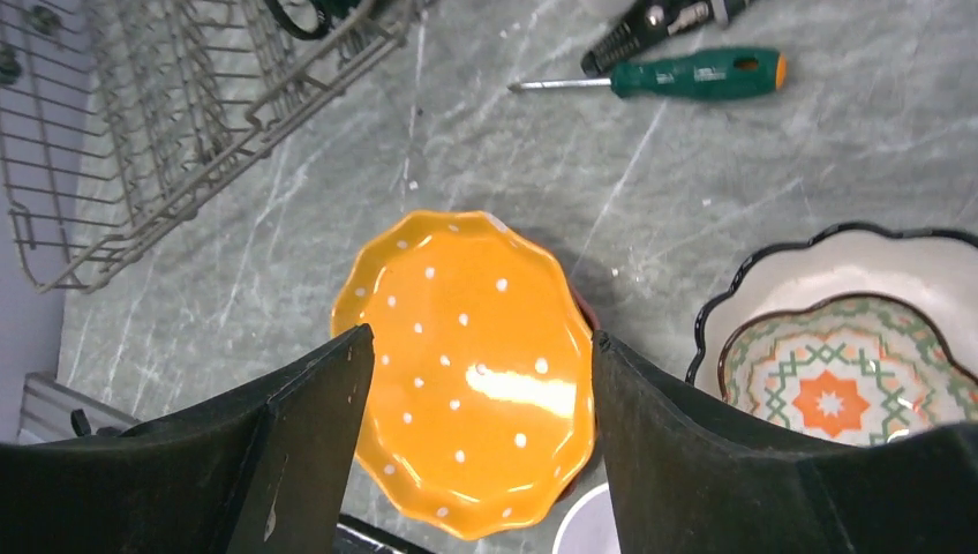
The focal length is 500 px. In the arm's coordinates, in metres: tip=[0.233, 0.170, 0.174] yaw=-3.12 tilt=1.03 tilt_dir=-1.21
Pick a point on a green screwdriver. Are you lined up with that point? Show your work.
Green screwdriver: pixel (742, 72)
Spot straight below the gripper: (626, 324)
Error right in the picture ≈ 0.067 m
Error up in the picture ≈ 0.126 m
Picture right, in the arm's axes = (cos(yaw), sin(yaw)) = (cos(-3.12), sin(-3.12)) = (-1.000, -0.022)
Picture up, in the arm's axes = (-sin(yaw), cos(yaw)) = (0.022, -1.000)
Move = error right × picture right + error up × picture up = 0.067 × (-1.000, -0.022) + 0.126 × (0.022, -1.000) = (-0.064, -0.127) m
Target = tip + move = (0.233, 0.170) + (-0.064, -0.127) = (0.169, 0.043) m
Distance to move = √((-0.064)² + (-0.127)²) = 0.142 m
Lined up (within 0.02 m)? 0.142 ≥ 0.02, so no
